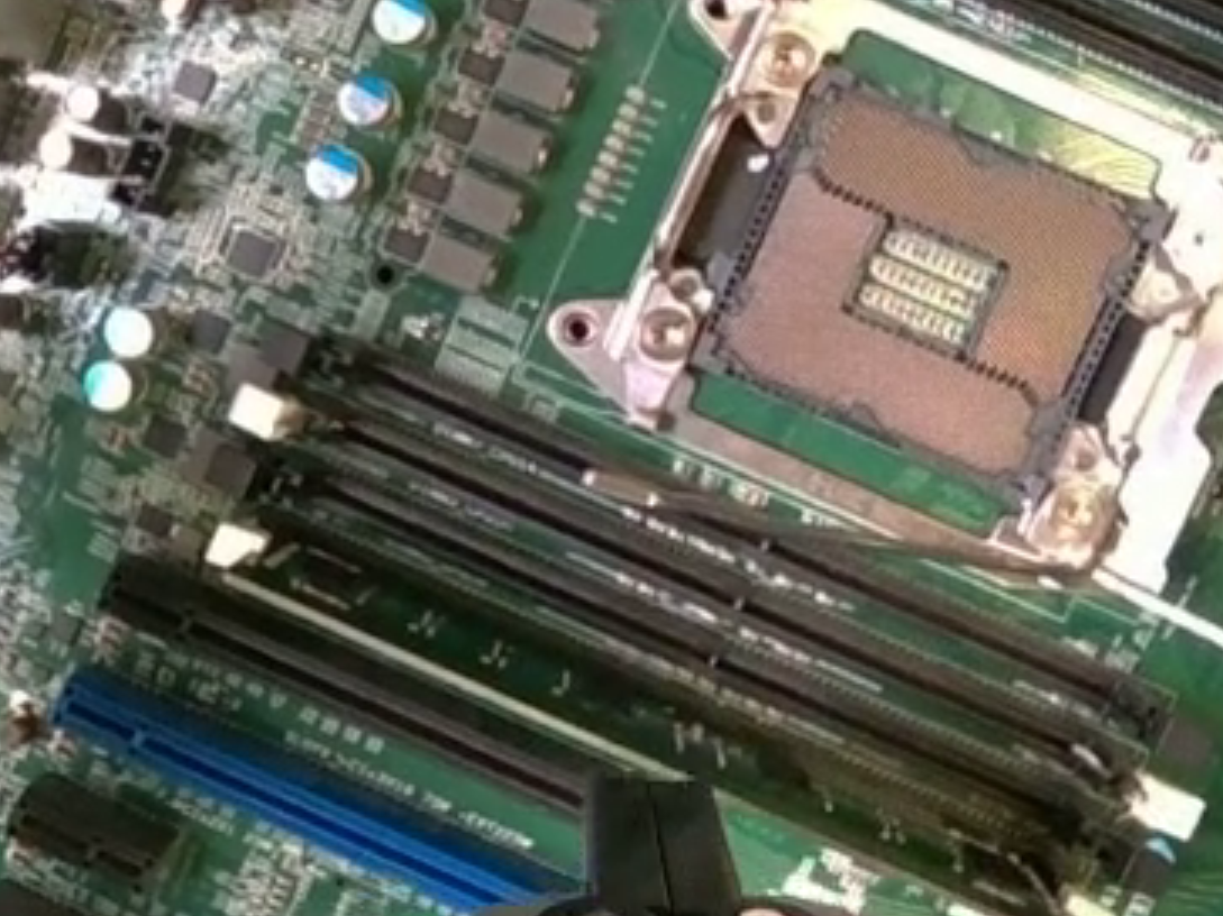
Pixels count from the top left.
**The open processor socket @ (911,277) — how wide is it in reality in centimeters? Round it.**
~9 centimetres

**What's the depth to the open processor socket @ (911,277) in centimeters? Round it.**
~21 centimetres

